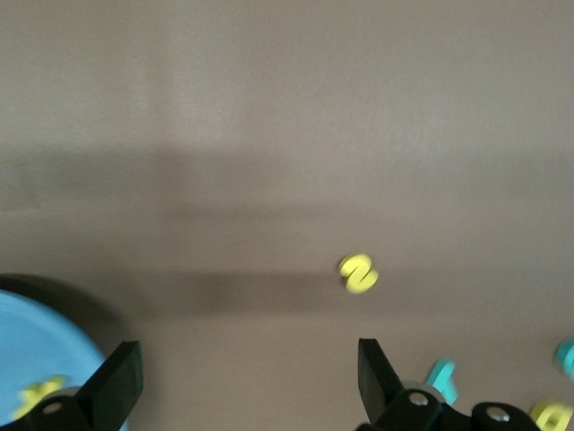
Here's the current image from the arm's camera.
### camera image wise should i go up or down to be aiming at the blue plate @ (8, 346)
Down

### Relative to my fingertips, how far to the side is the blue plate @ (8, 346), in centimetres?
Left 17.1 cm

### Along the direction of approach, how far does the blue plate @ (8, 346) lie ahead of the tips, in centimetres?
About 7.9 cm

